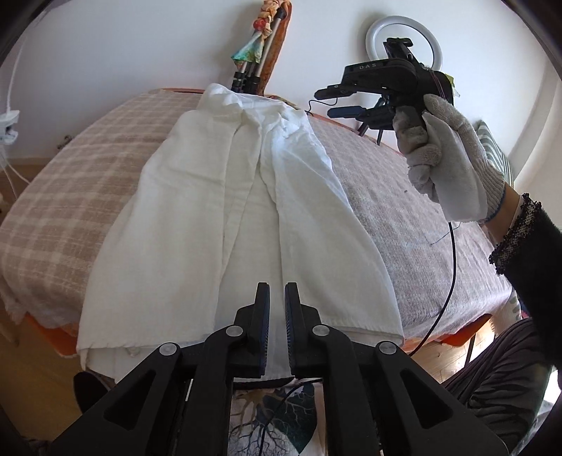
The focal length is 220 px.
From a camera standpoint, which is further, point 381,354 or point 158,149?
point 158,149

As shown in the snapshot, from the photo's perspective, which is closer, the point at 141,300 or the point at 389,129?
the point at 141,300

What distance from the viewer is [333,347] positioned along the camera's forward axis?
0.067 meters

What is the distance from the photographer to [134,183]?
0.607 feet

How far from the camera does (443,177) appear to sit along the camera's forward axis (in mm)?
155

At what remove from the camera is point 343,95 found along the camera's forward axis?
0.223 m

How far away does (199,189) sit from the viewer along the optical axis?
18.4 cm

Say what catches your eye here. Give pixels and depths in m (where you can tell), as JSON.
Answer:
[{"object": "white shirt", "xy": [239, 210], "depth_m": 0.193}, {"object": "ring light", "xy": [433, 44]}, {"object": "black cable", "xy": [454, 263]}, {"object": "checked blanket", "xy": [52, 210]}]

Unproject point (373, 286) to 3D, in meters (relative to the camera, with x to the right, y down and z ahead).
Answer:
(0.079, 0.044, 0.160)

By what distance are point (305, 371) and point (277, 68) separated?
67.3 centimetres

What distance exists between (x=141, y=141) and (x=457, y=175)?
378 mm

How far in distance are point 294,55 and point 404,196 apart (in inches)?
19.12

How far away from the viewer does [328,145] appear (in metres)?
0.404

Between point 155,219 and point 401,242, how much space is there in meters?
0.279

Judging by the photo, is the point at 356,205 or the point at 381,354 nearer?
the point at 381,354

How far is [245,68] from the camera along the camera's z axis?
449 mm

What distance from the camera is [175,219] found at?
0.501 ft

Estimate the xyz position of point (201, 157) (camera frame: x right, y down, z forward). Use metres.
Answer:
(-0.081, -0.080, 0.212)
